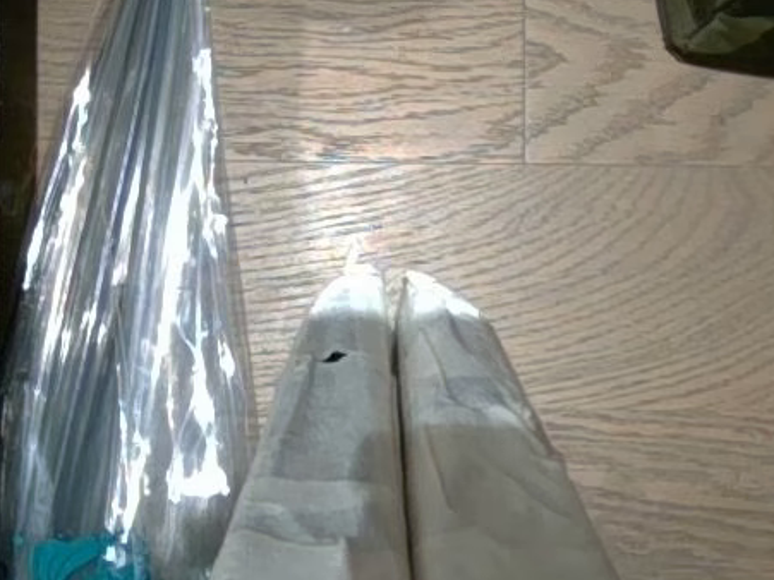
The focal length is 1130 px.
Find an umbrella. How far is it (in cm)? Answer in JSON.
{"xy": [124, 393], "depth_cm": 52.5}
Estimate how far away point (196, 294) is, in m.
0.555
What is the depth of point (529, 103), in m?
0.595
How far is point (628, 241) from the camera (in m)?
0.591
